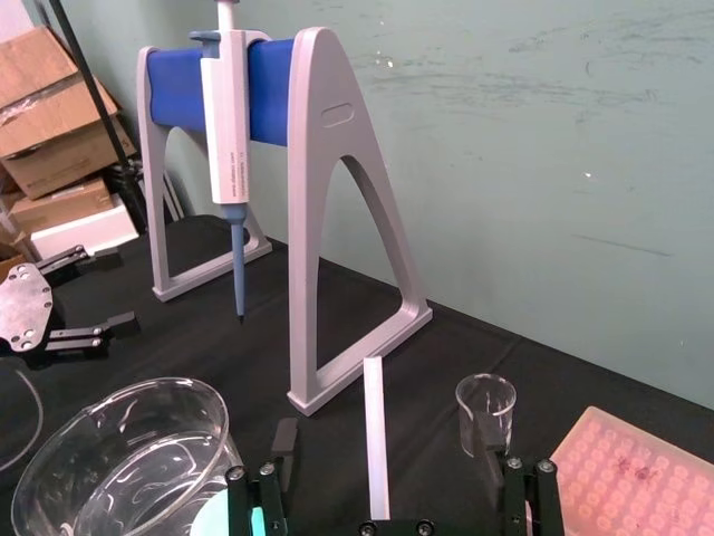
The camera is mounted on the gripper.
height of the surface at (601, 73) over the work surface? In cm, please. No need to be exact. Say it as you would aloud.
eighteen centimetres
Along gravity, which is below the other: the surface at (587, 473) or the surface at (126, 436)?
the surface at (587, 473)
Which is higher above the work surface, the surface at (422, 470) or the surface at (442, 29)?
the surface at (442, 29)
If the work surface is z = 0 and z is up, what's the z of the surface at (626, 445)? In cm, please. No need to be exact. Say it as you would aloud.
five centimetres
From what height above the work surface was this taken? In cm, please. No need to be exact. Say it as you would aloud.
twenty-eight centimetres
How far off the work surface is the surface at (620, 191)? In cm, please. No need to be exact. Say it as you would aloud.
five centimetres
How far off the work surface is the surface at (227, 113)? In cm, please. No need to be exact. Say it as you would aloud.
twenty-three centimetres
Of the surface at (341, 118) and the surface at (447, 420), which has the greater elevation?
the surface at (341, 118)
